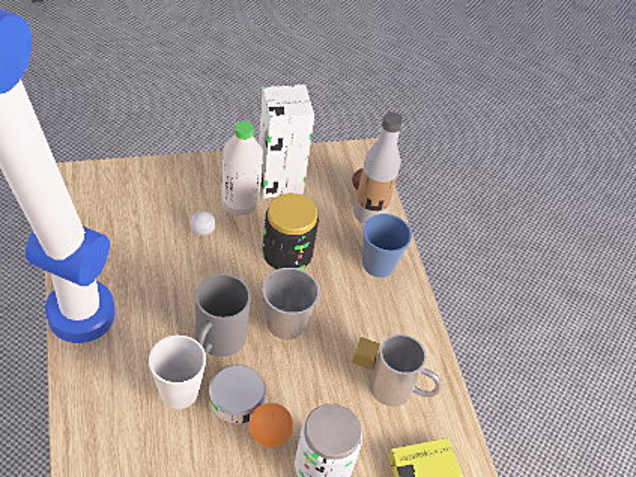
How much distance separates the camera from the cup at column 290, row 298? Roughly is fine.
1.4 metres.
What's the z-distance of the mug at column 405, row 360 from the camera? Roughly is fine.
1.3 metres.
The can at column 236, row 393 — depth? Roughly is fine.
1.2 metres.
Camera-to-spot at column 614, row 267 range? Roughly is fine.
2.4 metres.
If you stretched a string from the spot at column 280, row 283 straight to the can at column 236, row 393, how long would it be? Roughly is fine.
0.2 metres.
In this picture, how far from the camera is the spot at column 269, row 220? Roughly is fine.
1.4 metres.
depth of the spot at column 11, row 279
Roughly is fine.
2.1 metres.
